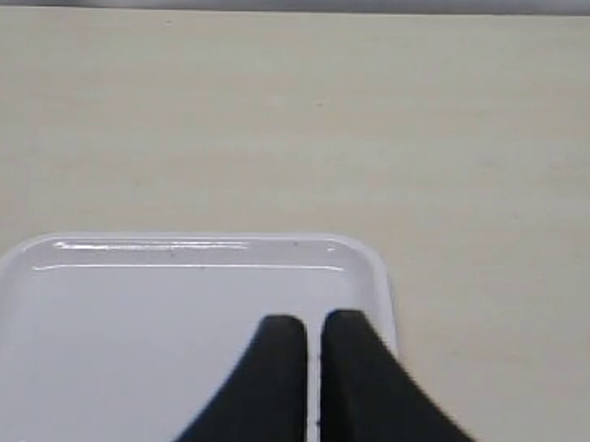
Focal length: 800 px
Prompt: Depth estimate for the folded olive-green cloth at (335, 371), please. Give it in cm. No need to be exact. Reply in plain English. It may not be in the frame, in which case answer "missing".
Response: missing

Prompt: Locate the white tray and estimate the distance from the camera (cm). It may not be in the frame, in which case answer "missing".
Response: (93, 364), 38 centimeters

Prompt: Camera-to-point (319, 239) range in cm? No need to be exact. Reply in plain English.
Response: About 43 centimeters.

